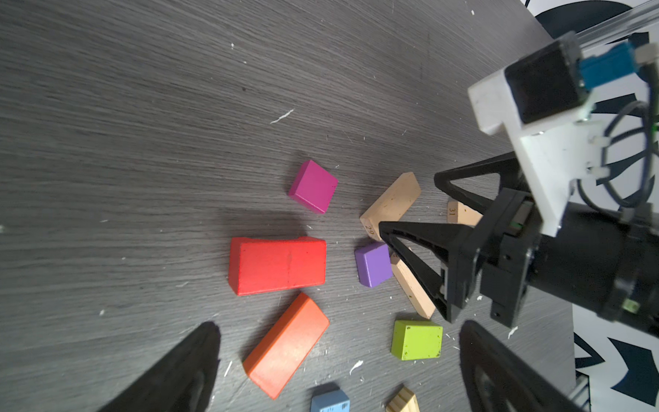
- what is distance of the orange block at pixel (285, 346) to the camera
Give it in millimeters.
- About 180 mm.
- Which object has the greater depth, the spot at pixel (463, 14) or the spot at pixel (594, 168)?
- The spot at pixel (463, 14) is further away.
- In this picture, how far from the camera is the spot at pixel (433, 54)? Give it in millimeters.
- Approximately 301 mm.
